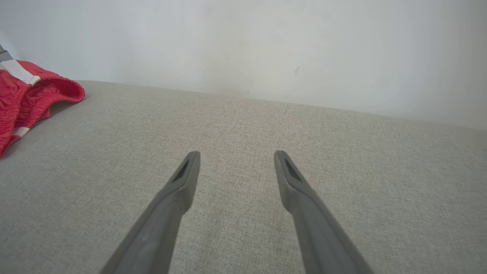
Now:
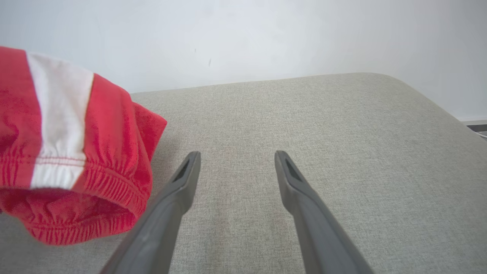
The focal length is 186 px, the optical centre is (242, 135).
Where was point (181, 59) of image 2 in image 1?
[263, 60]
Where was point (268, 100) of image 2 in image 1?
[401, 162]
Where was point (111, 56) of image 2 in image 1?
[187, 41]
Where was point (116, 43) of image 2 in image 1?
[196, 28]
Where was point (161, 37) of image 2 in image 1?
[248, 29]
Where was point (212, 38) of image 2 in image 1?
[311, 42]
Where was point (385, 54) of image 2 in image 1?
out of view
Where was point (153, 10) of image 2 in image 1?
out of view
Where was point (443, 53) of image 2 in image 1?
out of view
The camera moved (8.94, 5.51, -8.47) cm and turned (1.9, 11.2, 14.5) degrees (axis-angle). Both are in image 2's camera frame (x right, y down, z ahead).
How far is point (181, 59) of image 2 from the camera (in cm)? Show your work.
Match in image 1: (263, 60)
Lens distortion: small
Without the rotation = (263, 60) rotated by (-1.9, -11.2, -14.5) degrees = (208, 68)
Shift in x = 208 - 181 = 27 px
Pixels from centre = 208 - 242 = -34 px
Depth = (focal length * move right - pixels from centre * move ahead) / shift = (186 * 8.94 - (-34) * (-8.47)) / 27 = (1662.84 - 287.98) / 27 = 1374.86 / 27 = 50.9 cm
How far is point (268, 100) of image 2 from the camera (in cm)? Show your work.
Match in image 1: (401, 162)
Lens distortion: too large to triangulate
Depth: about 30.9 cm
